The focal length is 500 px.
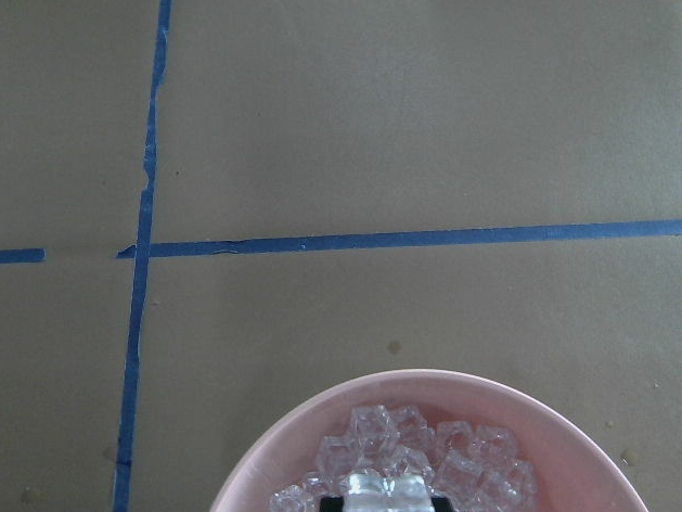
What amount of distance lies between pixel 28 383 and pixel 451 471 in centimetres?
27.9

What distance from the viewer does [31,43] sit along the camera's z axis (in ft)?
1.331

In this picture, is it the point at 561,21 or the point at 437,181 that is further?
the point at 561,21

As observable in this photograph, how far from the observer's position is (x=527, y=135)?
0.354 m

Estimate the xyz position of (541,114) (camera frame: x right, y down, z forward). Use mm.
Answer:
(143, -101, 357)

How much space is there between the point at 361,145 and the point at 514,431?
0.698 feet

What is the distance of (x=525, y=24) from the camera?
376mm

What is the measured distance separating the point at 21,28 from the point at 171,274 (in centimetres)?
25.6

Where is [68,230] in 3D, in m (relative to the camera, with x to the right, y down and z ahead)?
(-0.196, -0.018, 0.362)

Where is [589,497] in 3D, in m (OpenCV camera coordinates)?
(0.114, 0.111, 0.230)

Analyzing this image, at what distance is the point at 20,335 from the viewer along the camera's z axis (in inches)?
13.59

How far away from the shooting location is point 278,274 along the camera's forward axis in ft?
1.124

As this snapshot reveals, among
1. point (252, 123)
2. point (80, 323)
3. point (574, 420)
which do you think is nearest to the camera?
point (574, 420)

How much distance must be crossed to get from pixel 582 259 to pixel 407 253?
0.115 meters

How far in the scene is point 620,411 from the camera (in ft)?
1.003

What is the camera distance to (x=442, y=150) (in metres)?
0.356

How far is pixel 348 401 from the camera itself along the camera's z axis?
0.239 m

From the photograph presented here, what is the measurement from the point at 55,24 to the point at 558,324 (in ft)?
1.473

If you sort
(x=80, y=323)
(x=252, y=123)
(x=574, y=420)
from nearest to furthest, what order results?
(x=574, y=420)
(x=80, y=323)
(x=252, y=123)

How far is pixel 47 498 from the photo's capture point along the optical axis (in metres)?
0.317

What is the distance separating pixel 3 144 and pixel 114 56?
0.354 feet

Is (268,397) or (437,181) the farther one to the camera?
(437,181)

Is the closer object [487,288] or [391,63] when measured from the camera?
[487,288]
